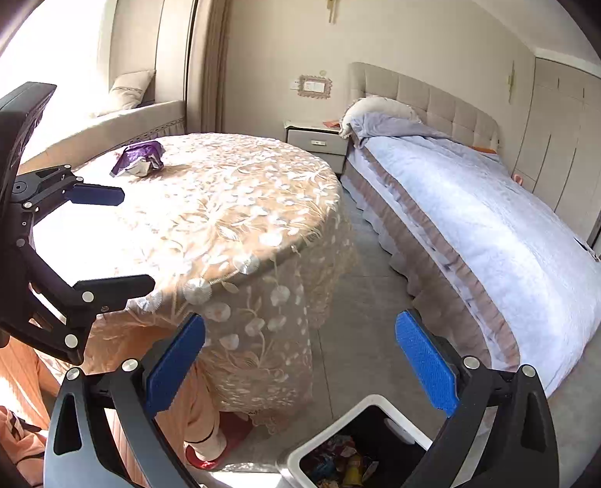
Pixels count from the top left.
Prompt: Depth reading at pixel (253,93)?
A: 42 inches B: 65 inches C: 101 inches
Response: B: 65 inches

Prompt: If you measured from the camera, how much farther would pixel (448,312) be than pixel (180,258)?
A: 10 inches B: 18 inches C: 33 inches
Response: B: 18 inches

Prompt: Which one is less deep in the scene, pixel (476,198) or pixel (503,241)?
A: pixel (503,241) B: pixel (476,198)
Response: A: pixel (503,241)

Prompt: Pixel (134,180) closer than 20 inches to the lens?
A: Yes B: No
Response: A: Yes

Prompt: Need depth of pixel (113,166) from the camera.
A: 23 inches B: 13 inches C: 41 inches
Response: B: 13 inches

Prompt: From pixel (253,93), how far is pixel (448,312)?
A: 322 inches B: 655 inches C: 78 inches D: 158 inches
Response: C: 78 inches

